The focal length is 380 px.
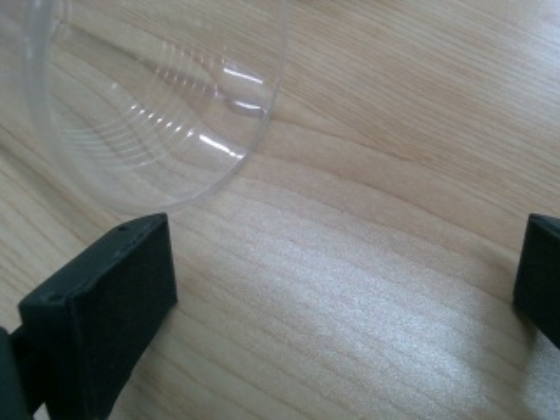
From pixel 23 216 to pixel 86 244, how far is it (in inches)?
0.89

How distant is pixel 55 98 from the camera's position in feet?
0.450

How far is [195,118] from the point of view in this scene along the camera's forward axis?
129mm

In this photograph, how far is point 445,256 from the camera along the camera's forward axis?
0.333ft

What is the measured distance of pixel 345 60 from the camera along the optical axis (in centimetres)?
13.6

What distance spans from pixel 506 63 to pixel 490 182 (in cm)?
5.3

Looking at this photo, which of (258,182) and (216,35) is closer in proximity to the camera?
(258,182)

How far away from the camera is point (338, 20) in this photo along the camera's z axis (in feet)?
0.481

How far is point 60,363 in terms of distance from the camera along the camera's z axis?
59 millimetres

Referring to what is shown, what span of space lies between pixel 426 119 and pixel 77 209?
11.1 centimetres

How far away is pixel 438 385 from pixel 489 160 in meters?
0.068

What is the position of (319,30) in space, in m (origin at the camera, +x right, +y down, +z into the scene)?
(0.015, -0.069, 0.144)

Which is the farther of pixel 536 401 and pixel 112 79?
pixel 112 79

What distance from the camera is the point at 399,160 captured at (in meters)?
0.115

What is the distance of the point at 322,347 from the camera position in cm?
9.4

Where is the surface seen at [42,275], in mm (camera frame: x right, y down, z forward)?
(-63, 18, 107)

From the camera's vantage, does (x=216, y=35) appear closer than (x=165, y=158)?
No

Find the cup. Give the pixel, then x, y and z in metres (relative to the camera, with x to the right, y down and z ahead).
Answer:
[151,97], at (-0.044, -0.039, 0.134)
